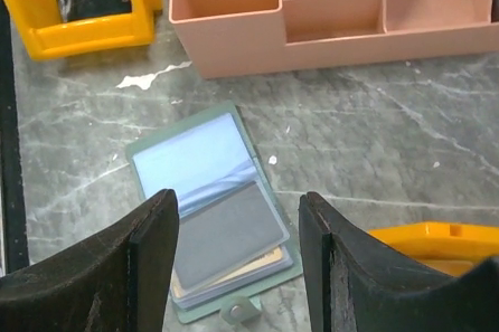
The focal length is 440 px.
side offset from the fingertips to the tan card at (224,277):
left: 1.9cm
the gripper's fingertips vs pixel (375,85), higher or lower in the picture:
lower
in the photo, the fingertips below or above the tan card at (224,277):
above
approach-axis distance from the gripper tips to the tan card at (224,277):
4.9cm
